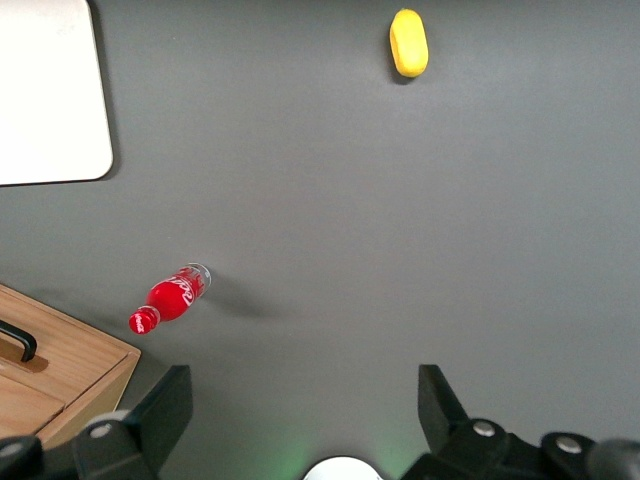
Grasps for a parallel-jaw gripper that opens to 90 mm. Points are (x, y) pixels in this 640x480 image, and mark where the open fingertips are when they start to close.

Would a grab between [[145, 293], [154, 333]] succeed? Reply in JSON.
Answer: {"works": true}

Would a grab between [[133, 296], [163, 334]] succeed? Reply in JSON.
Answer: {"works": true}

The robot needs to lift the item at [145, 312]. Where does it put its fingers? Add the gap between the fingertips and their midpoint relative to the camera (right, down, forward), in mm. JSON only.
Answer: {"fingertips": [[144, 285], [161, 341]], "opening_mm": 74, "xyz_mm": [-208, 89, 467]}

